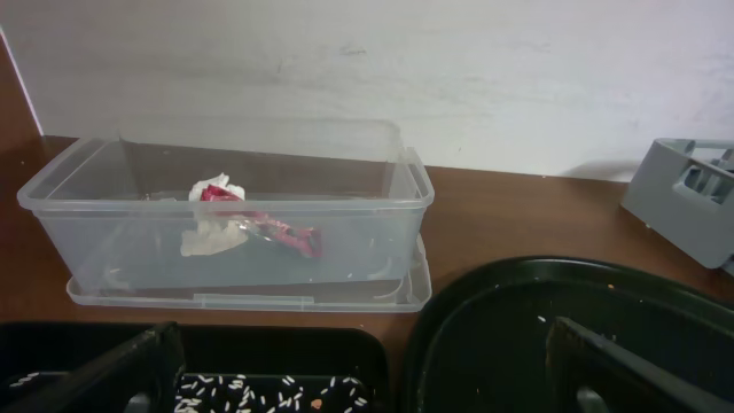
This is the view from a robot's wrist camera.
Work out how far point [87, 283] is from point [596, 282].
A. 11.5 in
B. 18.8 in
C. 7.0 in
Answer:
B. 18.8 in
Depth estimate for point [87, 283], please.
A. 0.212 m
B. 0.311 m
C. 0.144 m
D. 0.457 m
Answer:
B. 0.311 m
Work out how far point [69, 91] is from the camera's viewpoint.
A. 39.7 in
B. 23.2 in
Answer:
B. 23.2 in
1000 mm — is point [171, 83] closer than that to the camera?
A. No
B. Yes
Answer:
B. Yes
